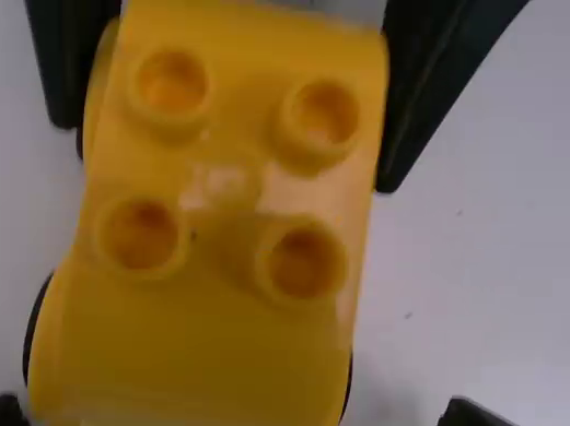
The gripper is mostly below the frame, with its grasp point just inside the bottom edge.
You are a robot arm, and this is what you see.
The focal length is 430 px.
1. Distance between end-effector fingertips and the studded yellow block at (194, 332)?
4.8 cm
